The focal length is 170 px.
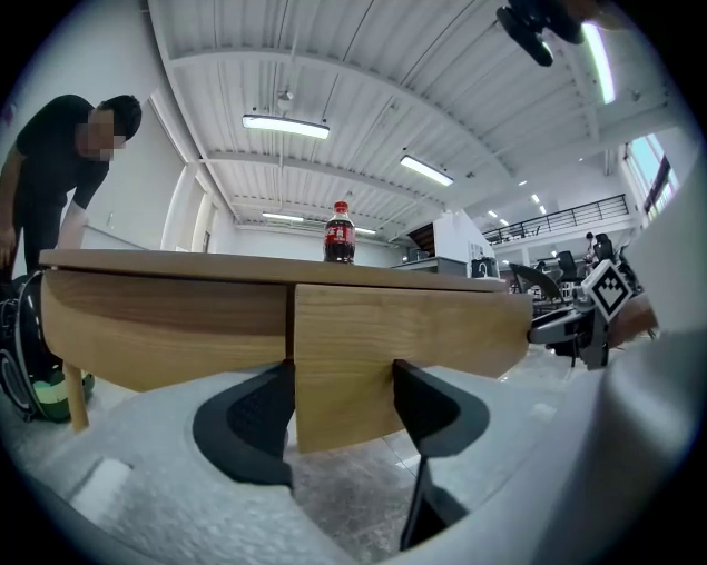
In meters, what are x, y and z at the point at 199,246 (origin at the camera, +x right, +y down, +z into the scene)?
(-3.543, -0.829, 3.007)

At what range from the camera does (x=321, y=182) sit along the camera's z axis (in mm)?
3612

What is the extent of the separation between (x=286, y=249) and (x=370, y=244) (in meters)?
3.125

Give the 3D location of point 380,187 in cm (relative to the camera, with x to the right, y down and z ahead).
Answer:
(59.6, -210.6, 339.0)

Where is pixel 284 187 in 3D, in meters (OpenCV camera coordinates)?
(-1.730, -2.400, 3.699)

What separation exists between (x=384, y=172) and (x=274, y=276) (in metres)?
3.914

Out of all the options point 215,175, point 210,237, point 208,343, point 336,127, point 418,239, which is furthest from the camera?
point 418,239

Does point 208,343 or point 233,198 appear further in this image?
point 233,198

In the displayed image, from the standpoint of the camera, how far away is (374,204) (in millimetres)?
4554

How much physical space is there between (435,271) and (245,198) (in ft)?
16.790

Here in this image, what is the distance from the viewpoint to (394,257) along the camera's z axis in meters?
6.663

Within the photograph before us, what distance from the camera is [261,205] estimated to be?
4.141 metres

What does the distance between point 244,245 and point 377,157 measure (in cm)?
490.3

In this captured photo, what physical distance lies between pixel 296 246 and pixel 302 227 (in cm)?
70.4

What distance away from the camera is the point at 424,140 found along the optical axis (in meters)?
2.175

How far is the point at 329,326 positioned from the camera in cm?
9.4

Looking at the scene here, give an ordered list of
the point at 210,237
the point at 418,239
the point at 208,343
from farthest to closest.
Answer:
1. the point at 418,239
2. the point at 210,237
3. the point at 208,343

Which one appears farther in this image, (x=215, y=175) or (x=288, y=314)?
(x=215, y=175)

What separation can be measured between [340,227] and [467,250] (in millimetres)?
4670

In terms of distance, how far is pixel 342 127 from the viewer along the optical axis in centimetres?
204.2

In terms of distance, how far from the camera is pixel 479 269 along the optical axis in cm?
325.7

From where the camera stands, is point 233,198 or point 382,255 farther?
point 382,255

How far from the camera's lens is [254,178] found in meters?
3.230
